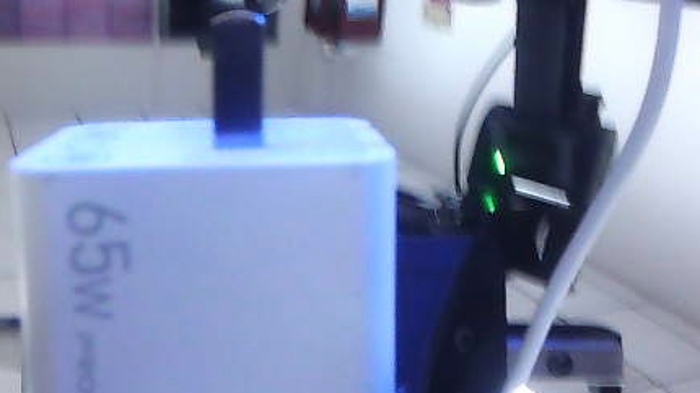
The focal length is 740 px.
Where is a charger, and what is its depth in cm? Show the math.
Pixel: (204, 313)
Edge pixels: (23, 311), (394, 311)
Size in the image = 394 − 23 = 371 px
Actual size ≈ 3.9 cm
Depth = focal length × actual size / size in the image = 740 × 3.9 / 371 = 7.8 cm
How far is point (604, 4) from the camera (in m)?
4.16
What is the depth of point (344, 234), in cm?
7.9
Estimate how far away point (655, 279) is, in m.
3.98
